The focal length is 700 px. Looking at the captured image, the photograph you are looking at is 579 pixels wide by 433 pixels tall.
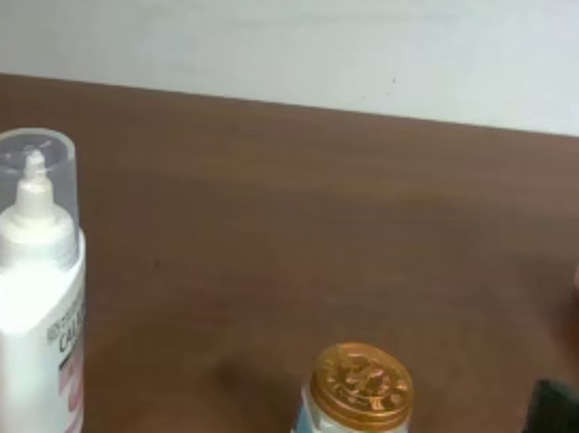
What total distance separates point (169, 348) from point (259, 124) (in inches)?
11.06

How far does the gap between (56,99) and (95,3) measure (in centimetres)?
9.0

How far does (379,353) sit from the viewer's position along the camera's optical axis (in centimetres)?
29.3

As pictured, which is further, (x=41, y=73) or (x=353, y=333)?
(x=41, y=73)

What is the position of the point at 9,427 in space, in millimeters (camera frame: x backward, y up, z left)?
(-243, -76, 101)

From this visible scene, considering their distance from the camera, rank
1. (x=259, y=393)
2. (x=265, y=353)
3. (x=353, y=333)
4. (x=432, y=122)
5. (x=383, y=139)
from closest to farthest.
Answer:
(x=259, y=393), (x=265, y=353), (x=353, y=333), (x=383, y=139), (x=432, y=122)

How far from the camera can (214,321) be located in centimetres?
37.0

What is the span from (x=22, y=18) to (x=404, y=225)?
1.217 feet

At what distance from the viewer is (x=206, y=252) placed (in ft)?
1.38

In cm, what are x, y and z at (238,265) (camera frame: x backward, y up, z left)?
(-41.6, -2.9, 3.2)

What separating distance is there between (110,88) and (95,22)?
6.0cm

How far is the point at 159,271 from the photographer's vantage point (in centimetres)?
39.6

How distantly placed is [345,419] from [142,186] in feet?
0.83

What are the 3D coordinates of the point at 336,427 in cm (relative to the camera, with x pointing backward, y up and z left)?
(-27.5, -8.1, -1.7)

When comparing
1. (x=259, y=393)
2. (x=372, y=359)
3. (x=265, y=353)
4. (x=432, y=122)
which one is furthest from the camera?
(x=432, y=122)

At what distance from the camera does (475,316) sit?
41.5 centimetres

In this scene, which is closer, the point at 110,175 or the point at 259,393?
the point at 259,393

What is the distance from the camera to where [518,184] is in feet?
1.86

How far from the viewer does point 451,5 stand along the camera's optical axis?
59.7 cm

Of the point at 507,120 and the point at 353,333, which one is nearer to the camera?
the point at 353,333

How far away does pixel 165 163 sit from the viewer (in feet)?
1.66

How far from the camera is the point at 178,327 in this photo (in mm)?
361

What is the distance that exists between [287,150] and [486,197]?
0.499ft
